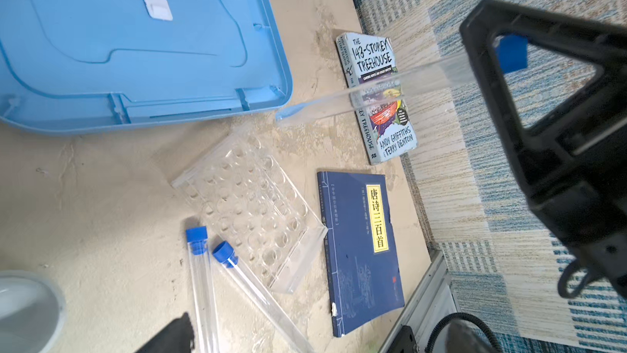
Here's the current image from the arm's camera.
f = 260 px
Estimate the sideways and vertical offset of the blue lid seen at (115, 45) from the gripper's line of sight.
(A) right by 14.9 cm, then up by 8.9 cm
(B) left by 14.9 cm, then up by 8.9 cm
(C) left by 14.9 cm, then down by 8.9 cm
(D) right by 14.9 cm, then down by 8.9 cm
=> B
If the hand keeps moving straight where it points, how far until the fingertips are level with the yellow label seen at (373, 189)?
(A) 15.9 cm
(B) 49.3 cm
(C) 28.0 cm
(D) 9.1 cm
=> C
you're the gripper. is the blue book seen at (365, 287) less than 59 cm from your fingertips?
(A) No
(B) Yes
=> B
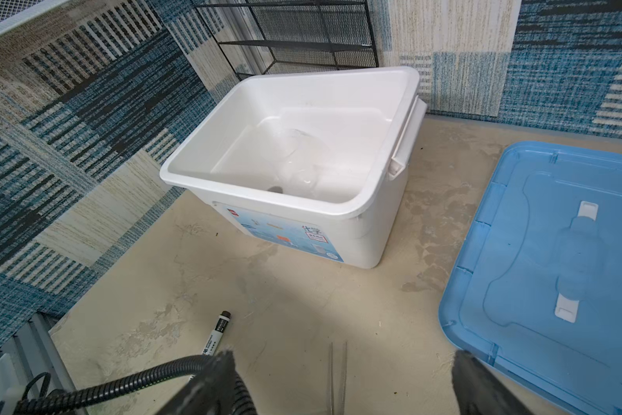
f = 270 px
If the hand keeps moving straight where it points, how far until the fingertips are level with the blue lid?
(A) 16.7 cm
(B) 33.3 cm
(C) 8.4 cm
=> A
